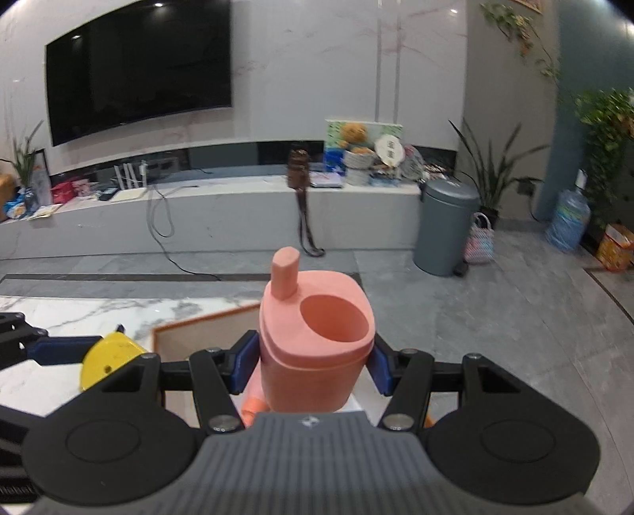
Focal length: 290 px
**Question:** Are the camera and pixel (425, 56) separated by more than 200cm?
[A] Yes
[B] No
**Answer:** B

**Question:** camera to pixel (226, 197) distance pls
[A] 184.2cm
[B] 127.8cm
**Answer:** B

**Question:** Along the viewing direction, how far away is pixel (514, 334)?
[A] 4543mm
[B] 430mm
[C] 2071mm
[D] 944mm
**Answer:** D

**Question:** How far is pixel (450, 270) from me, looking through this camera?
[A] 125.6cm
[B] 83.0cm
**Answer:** A

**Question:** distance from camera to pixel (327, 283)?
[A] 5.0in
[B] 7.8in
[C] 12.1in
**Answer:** A

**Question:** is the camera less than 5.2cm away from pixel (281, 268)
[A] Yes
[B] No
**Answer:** B

